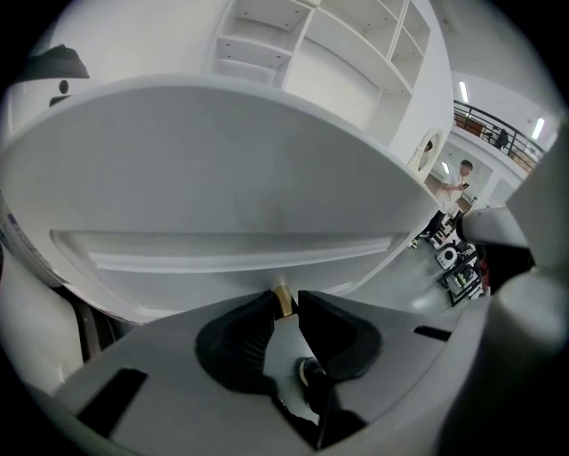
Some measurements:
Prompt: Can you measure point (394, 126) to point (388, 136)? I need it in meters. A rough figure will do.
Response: 0.07 meters

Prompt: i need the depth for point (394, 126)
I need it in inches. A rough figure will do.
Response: 22 inches

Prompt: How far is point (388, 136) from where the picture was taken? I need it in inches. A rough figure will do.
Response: 24 inches

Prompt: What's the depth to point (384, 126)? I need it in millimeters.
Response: 608 millimeters

